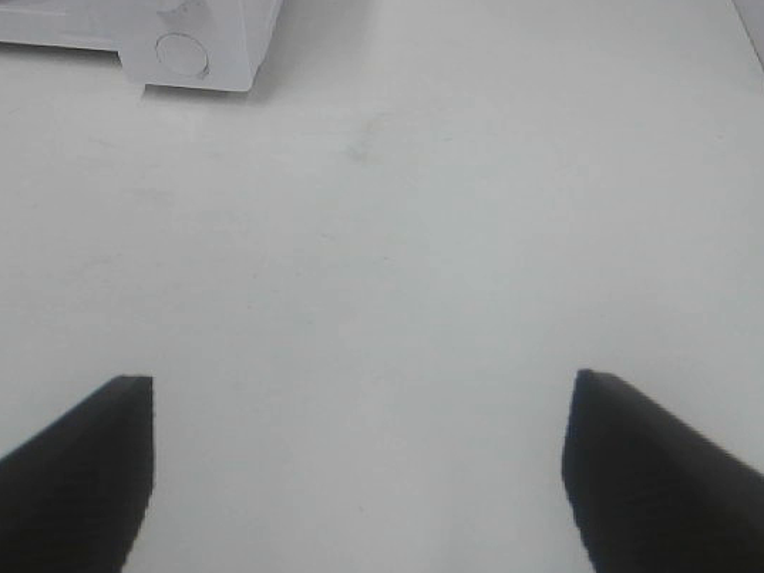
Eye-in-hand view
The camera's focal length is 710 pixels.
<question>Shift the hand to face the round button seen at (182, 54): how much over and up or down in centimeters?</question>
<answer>11.5 centimetres left; 1.7 centimetres up</answer>
